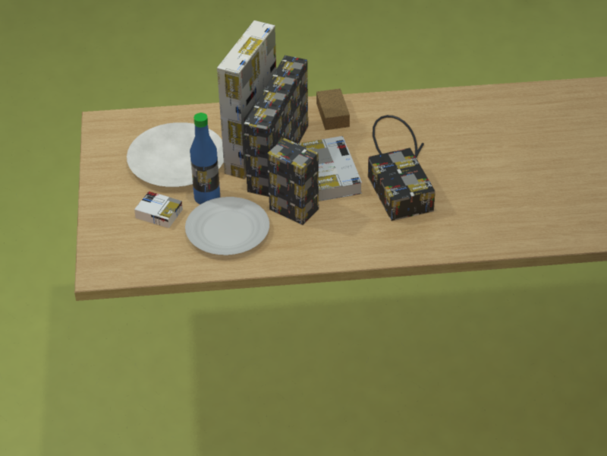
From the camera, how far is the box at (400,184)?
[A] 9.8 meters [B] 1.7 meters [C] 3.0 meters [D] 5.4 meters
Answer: C
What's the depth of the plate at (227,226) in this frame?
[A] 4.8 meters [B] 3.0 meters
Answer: B
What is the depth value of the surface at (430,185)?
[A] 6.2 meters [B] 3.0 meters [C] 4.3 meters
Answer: B
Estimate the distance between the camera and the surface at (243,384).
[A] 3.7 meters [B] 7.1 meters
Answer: A
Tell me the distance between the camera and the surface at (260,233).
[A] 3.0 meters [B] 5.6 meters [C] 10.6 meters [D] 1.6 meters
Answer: A
